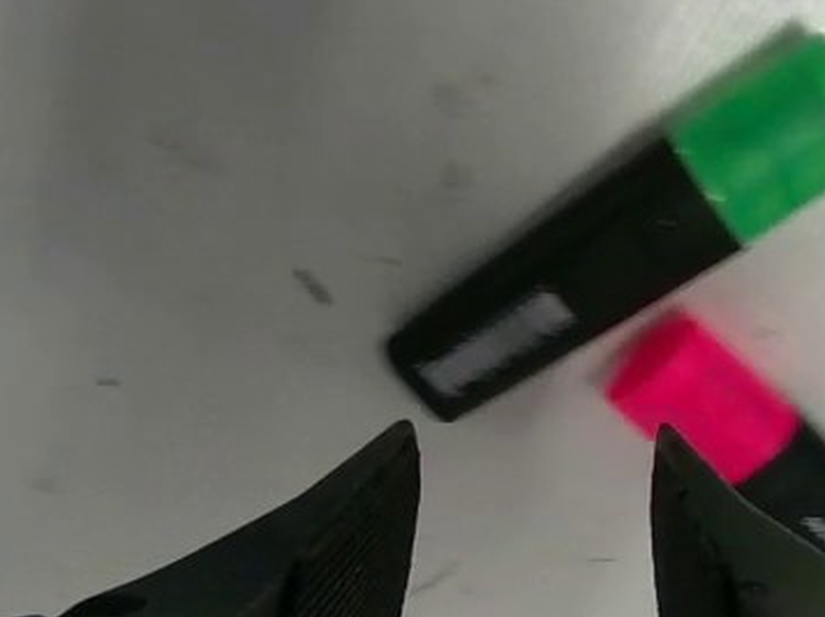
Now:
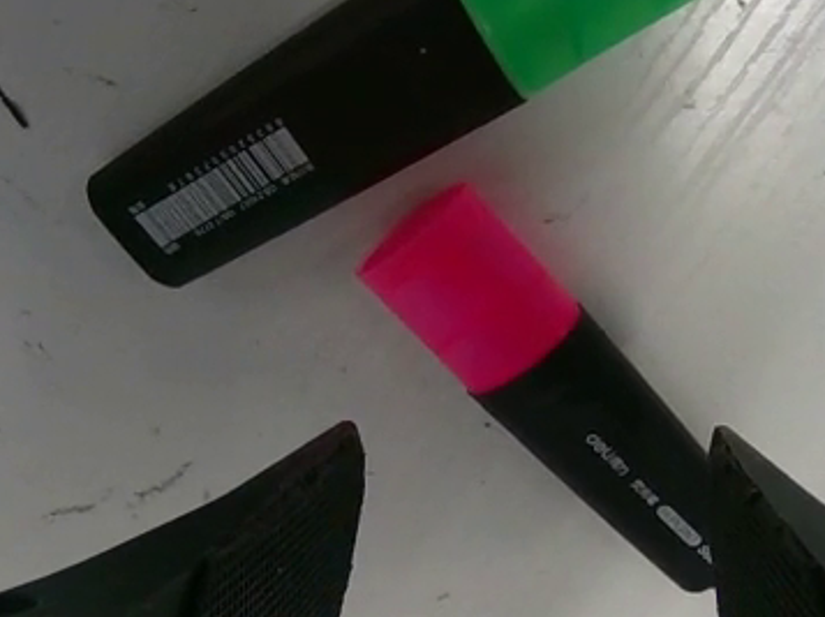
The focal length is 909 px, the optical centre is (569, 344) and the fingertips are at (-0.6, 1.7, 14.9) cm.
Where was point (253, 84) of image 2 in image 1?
[521, 259]
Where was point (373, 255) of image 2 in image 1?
[616, 382]
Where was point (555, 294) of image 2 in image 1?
[773, 402]
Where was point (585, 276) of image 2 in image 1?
[802, 380]
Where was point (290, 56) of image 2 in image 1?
[550, 234]
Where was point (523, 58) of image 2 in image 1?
[743, 215]
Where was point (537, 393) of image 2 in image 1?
[763, 487]
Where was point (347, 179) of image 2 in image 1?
[594, 324]
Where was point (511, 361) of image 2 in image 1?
[737, 461]
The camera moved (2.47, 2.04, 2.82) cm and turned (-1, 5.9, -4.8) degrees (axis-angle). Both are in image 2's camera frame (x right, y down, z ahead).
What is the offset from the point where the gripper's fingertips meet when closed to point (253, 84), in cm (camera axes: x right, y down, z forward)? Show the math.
Same point in image 1: (521, 259)
Lens distortion: small
Corrected for the turn = (521, 259) rotated by (1, -5.9, 4.8) degrees = (434, 234)
Parallax in x = 434 - 253 = 181 px
Pixels from centre = 434 - 569 = -135 px
Depth = (focal length × move right - pixels from centre × move ahead) / parallax = (909 × 2.47 - (-135) × 2.82) / 181 = (2245.23 - (-380.7)) / 181 = 2625.93 / 181 = 14.5 cm
Right of the camera = (x - centre x) × depth / focal length = (253 - 569) × 14.5 / 909 = -5.0 cm
Down from the camera = (y - centre y) × depth / focal length = (84 - 344) × 14.5 / 909 = -4.1 cm
Offset = (right, down, depth) - fingertips = (-5.0, -4.1, 14.5) - (-0.6, 1.7, 14.9) = (-4.4, -5.8, -0.4) cm
Between the fingers? no
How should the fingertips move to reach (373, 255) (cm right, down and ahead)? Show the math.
Same point in image 1: (616, 382)
Lens distortion: small
Corrected for the turn = (616, 382) rotated by (1, -5.9, 4.8) degrees = (520, 366)
Parallax in x = 520 - 373 = 147 px
Pixels from centre = 520 - 569 = -49 px
Depth = (focal length × move right - pixels from centre × move ahead) / parallax = (909 × 2.47 - (-49) × 2.82) / 147 = (2245.23 - (-138.18)) / 147 = 2383.41 / 147 = 16.2 cm
Right of the camera = (x - centre x) × depth / focal length = (373 - 569) × 16.2 / 909 = -3.5 cm
Down from the camera = (y - centre y) × depth / focal length = (255 - 344) × 16.2 / 909 = -1.6 cm
Offset = (right, down, depth) - fingertips = (-3.5, -1.6, 16.2) - (-0.6, 1.7, 14.9) = (-2.9, -3.3, 1.3) cm
Between the fingers? no
